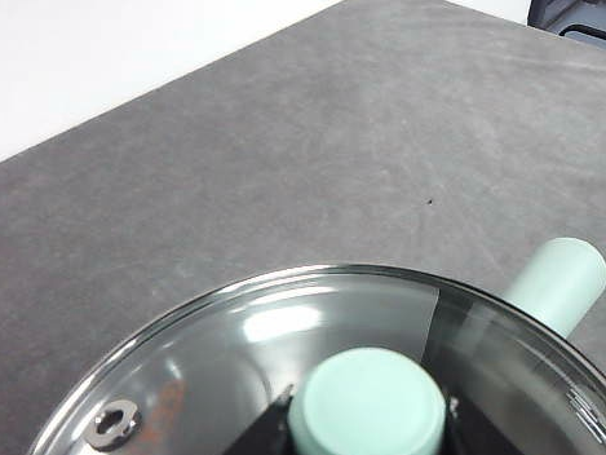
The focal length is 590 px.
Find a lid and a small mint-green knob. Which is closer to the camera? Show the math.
Lid: pixel (154, 415), depth: about 17.2 cm
Small mint-green knob: pixel (366, 416), depth: about 10.7 cm
Compare the depths: 10.7 < 17.2
Answer: small mint-green knob
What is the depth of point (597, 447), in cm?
17.0
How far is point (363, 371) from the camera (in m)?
0.12
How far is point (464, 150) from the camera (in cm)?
50.8
